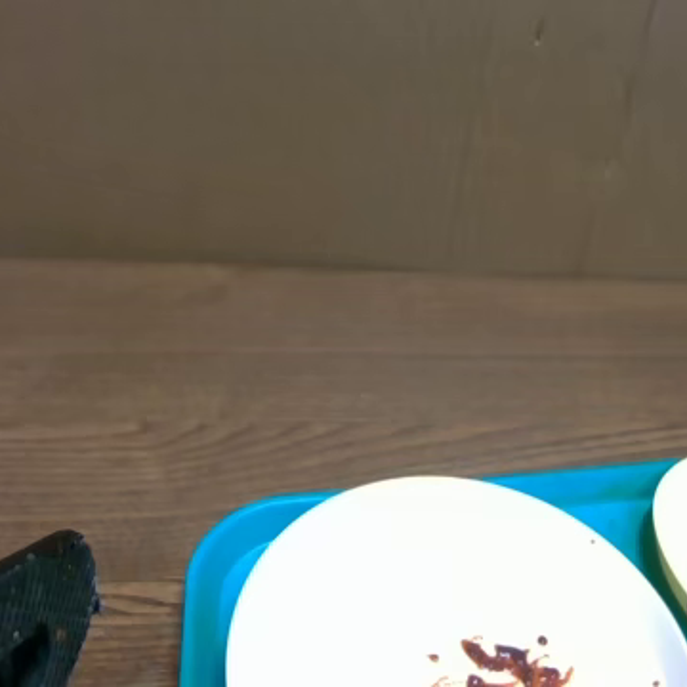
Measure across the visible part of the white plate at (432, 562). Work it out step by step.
Real size ≈ 17.9 cm
Edges: (247, 582), (645, 582)
Size in the image = 645 - 247 = 398 px
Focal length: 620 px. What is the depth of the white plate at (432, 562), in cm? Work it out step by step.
Depth = focal length * real size / size in the image = 620 * 17.9 / 398 = 27.9 cm
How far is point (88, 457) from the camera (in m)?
0.350
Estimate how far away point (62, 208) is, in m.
0.550
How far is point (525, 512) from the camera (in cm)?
30.8
